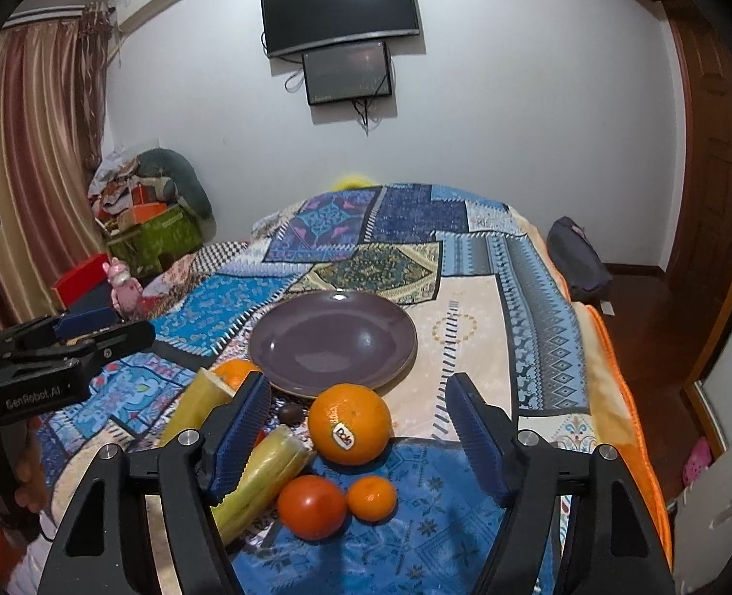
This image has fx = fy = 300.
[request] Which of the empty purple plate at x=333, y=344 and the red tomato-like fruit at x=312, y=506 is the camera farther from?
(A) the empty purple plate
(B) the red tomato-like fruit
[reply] A
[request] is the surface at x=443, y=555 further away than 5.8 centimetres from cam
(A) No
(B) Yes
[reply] B
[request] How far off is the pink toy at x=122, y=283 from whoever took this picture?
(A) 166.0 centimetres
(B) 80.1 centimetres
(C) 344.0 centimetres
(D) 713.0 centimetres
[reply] B
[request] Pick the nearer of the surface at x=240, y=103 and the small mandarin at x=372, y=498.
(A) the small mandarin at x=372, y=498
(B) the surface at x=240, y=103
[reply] A
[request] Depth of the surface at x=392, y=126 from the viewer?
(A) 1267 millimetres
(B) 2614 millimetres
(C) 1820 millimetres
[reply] A
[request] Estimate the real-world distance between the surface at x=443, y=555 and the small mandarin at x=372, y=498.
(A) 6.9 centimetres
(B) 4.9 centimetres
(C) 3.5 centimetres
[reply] A
